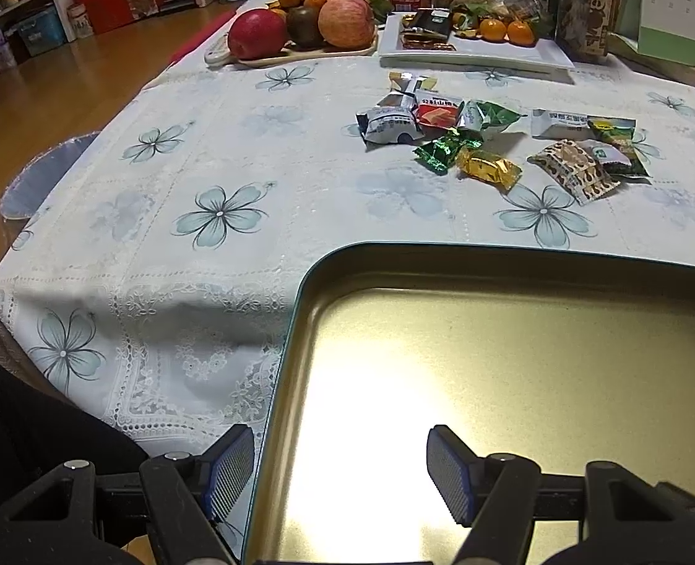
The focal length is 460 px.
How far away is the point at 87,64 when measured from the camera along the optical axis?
1880 millimetres

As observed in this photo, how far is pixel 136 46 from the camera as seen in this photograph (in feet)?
6.259

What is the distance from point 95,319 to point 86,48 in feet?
8.878

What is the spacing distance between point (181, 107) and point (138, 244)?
256mm

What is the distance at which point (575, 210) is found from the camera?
32.9 centimetres

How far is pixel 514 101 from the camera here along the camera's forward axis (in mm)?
456

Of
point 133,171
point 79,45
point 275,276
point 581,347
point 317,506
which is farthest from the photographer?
point 79,45

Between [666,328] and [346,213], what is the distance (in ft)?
0.793

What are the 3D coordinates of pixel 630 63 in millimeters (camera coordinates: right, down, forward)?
(438, -355, 564)

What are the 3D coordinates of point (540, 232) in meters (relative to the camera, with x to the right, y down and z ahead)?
(0.139, -0.038, 0.312)

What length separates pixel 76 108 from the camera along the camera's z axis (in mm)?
1434

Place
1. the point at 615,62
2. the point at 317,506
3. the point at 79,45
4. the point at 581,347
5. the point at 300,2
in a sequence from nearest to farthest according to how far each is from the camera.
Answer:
the point at 317,506
the point at 581,347
the point at 615,62
the point at 300,2
the point at 79,45

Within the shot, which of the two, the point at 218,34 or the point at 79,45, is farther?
the point at 79,45

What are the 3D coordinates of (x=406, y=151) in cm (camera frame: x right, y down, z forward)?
(5.2, -11.6, 39.6)

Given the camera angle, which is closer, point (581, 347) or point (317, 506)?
point (317, 506)

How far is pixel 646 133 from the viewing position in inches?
16.27

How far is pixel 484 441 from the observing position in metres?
0.212

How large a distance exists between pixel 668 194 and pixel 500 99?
206 mm

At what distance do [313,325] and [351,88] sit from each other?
33.8cm

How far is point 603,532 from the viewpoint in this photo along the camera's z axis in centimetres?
5.9

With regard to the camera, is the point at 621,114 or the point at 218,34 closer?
the point at 621,114

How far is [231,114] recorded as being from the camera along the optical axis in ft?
1.585

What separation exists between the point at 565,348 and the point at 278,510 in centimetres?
18.0
